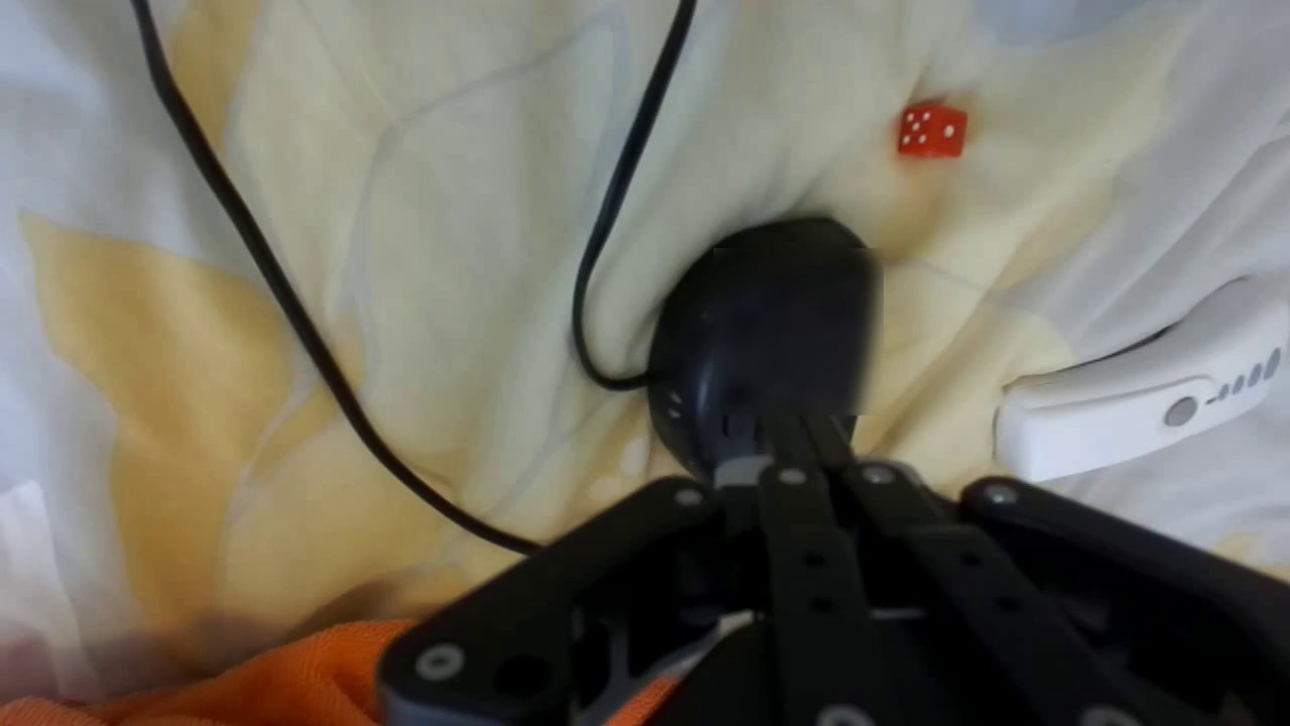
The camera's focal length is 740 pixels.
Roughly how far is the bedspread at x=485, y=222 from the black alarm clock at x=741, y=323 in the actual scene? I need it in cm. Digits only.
8.1
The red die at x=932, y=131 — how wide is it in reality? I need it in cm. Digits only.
2.2
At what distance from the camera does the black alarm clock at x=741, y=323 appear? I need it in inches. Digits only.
8.7
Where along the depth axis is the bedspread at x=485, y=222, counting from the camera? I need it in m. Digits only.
0.215
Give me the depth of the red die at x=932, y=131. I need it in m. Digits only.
0.241
